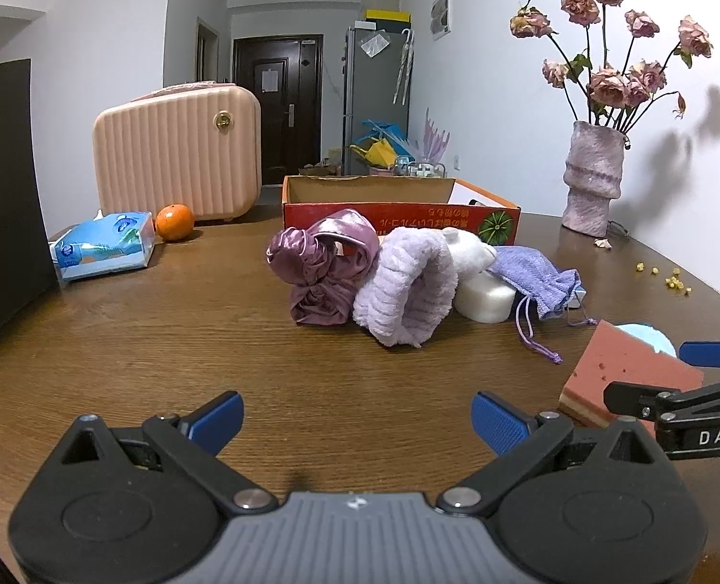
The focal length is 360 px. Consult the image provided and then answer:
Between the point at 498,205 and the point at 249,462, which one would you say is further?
the point at 498,205

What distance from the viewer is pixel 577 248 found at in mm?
550

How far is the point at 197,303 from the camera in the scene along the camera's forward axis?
33.3 centimetres

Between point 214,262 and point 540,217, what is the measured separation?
679 millimetres

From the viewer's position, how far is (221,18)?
305.0 cm

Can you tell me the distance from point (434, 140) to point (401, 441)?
2.362 metres

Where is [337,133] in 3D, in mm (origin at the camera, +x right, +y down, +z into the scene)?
(-293, -2104, 4439)

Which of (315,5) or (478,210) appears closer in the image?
(478,210)

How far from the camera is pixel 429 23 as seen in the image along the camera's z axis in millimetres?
2031

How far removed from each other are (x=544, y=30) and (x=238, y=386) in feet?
2.111

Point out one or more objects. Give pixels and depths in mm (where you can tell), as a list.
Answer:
- satin purple cloth [325, 269]: 281 mm
- lilac plush band [406, 286]

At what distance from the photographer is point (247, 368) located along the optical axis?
250 millimetres

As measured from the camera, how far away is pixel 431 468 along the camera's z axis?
17.9 centimetres

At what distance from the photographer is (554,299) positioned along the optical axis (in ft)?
0.910

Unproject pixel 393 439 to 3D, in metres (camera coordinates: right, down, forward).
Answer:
(0.020, 0.086, 0.198)

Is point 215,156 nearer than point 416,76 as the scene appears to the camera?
Yes

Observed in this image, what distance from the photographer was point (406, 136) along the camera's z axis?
2.890 metres

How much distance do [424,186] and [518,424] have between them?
601mm
